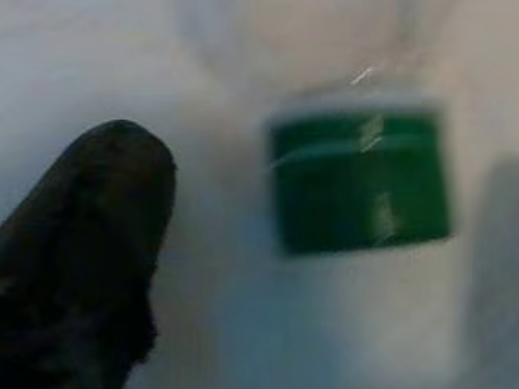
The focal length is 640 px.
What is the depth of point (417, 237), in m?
0.105
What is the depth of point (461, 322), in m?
0.120
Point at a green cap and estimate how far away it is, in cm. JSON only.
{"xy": [357, 177], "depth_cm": 10.0}
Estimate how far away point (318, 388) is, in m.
0.112
